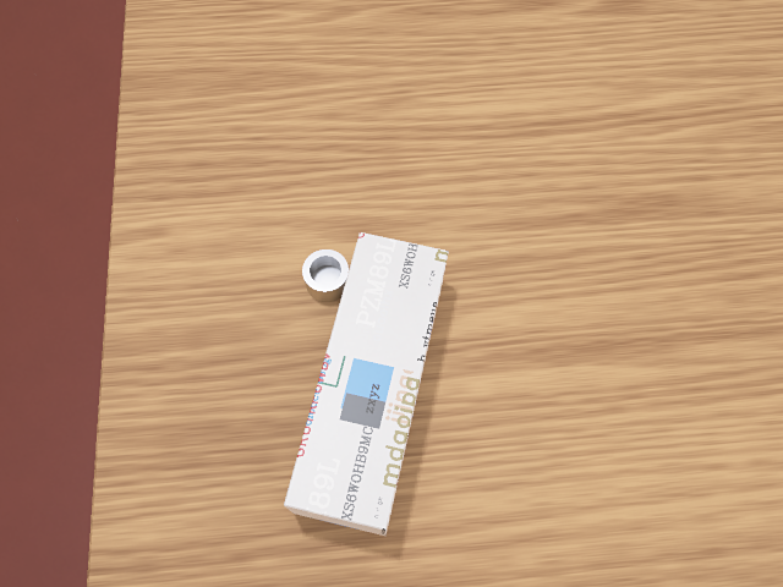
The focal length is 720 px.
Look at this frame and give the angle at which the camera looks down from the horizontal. 68 deg
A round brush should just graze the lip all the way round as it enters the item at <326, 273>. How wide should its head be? 2.2 cm
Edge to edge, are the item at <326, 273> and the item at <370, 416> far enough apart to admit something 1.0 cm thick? no
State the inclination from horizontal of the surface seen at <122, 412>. 0 deg
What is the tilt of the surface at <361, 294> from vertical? 90 deg
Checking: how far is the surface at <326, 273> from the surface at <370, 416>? 12.8 cm
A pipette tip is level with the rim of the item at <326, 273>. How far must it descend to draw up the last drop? 1.6 cm
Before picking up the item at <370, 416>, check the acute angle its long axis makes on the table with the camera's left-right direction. 77 deg
